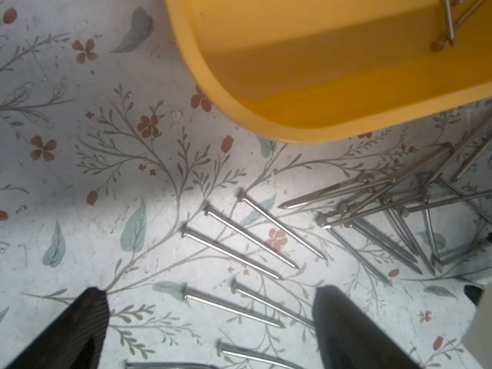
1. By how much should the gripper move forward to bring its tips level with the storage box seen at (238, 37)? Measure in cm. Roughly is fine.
In the pointing direction, the distance still to close between the jaws and the storage box seen at (238, 37) is 10 centimeters.
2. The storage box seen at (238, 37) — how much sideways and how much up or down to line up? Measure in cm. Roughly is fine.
For a straight-on approach to the storage box seen at (238, 37), shift the end effector 2 centimeters to the right and 7 centimeters up.
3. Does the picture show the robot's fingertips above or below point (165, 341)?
The robot's fingertips appear above point (165, 341) in the picture.
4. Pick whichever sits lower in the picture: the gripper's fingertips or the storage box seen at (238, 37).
In the picture, the gripper's fingertips appear lower than the storage box seen at (238, 37).
